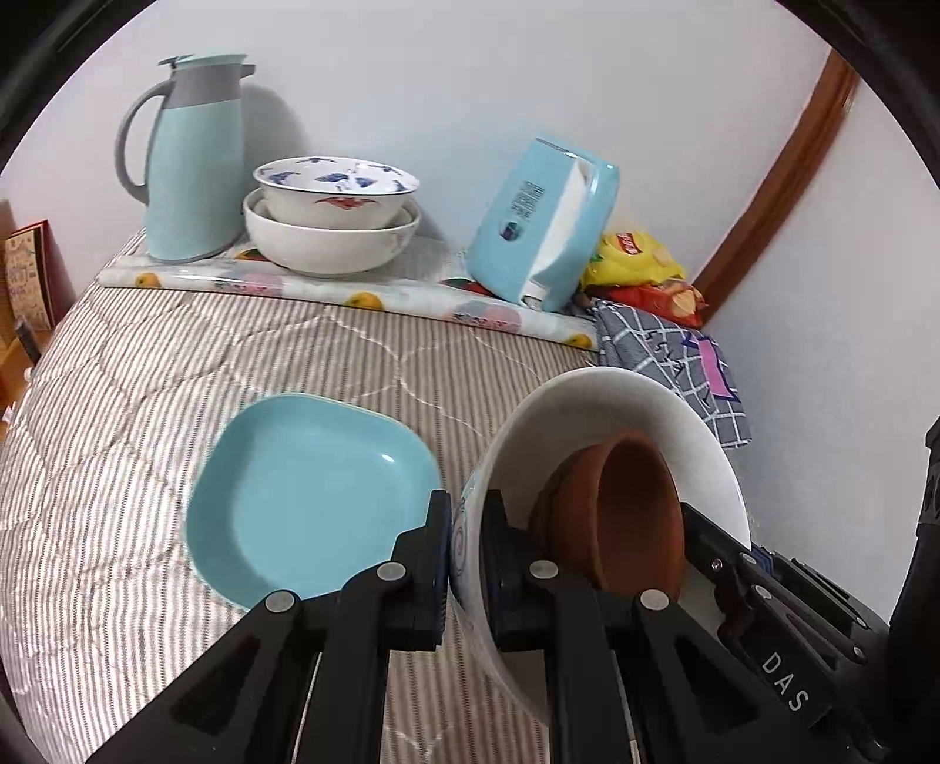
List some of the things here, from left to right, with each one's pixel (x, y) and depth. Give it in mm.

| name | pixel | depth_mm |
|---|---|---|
| light blue square plate | [302, 494] | 211 |
| light blue package | [533, 245] | 360 |
| brown bowl | [614, 518] | 126 |
| yellow snack bag | [629, 258] | 452 |
| red snack bag | [677, 301] | 428 |
| gray checkered cloth | [690, 363] | 422 |

